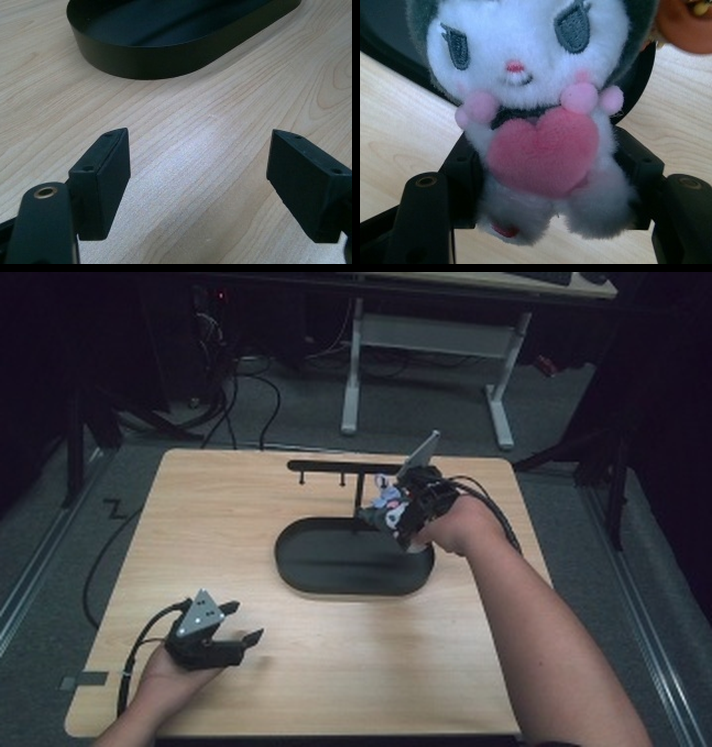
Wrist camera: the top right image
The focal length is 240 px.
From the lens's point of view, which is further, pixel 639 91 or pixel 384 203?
pixel 384 203

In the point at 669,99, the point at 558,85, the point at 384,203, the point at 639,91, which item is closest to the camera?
the point at 558,85

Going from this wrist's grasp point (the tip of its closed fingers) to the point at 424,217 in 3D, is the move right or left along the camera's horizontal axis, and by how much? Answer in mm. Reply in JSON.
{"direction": "left", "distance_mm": 29}

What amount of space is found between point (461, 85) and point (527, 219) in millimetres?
45

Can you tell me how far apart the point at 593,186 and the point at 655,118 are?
7.28 inches

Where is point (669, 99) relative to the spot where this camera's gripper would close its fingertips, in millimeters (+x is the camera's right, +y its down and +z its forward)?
(118, -36, 109)

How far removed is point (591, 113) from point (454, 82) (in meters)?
0.038

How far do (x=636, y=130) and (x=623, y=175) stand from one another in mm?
168

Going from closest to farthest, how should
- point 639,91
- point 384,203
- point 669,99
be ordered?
point 639,91, point 669,99, point 384,203

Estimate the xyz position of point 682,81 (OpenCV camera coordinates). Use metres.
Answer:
(0.130, -0.045, 0.218)

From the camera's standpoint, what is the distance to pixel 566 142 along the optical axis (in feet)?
0.202

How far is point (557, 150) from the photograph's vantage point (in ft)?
0.203

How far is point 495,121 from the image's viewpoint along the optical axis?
0.218ft

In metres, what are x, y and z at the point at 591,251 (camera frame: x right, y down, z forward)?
(0.060, 0.129, 0.261)

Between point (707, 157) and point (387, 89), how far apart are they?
0.317 m

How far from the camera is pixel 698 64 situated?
0.215 metres

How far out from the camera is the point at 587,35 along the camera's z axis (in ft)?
0.181

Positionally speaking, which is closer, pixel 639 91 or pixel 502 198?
pixel 502 198

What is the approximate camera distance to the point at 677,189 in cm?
6.7

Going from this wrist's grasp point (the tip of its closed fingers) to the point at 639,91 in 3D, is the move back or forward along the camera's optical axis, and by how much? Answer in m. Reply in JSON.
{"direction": "forward", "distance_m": 0.082}

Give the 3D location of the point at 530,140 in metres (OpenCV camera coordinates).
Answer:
(-0.001, 0.002, 0.063)

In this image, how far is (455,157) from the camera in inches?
2.88

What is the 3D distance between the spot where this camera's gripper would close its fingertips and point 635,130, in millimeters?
148

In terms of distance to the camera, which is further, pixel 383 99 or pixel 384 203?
pixel 384 203

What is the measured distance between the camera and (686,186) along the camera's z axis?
0.068 metres

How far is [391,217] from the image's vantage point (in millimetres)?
65
